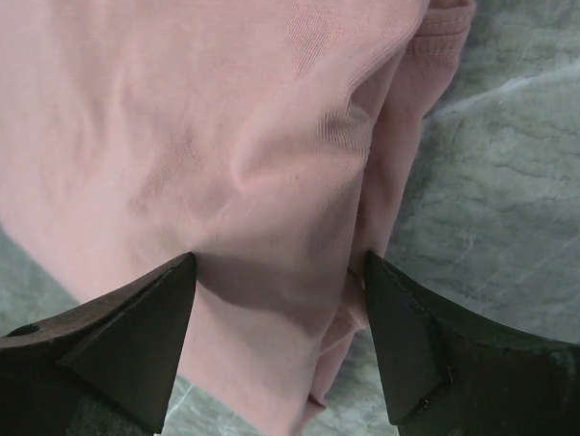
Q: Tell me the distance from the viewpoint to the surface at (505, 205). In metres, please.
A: 0.122
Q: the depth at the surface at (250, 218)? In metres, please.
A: 0.126
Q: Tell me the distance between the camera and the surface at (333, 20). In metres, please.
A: 0.100
